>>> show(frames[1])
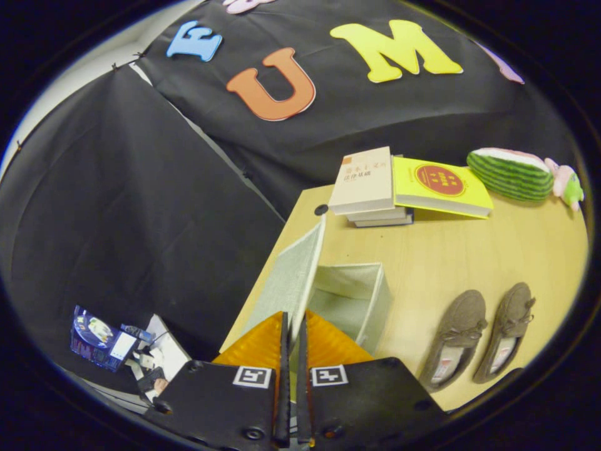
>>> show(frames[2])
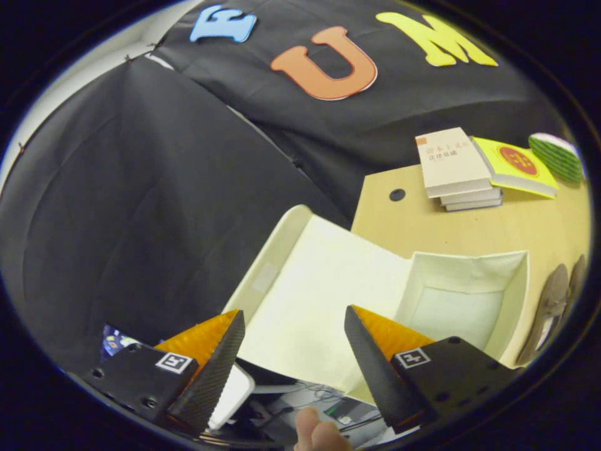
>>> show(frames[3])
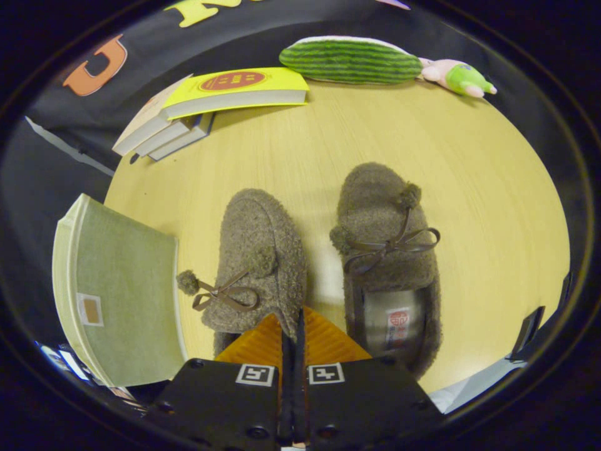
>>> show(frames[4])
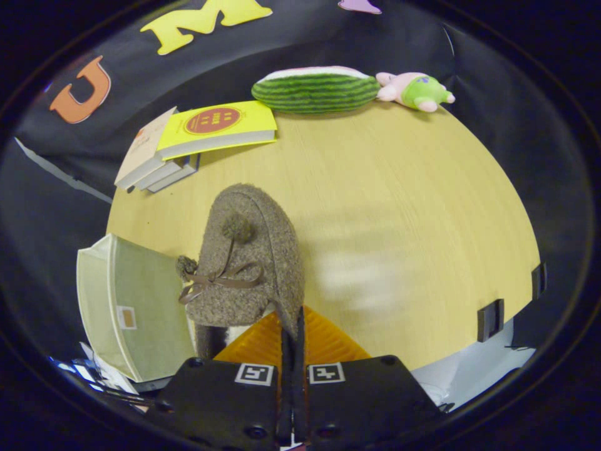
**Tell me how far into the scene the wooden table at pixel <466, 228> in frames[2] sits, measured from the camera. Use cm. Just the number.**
38.3

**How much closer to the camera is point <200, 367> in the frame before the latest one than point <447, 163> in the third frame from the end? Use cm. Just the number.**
33.8

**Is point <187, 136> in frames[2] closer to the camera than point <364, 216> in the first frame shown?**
No.

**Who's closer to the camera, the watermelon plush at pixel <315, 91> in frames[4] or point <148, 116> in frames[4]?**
watermelon plush at pixel <315, 91> in frames[4]

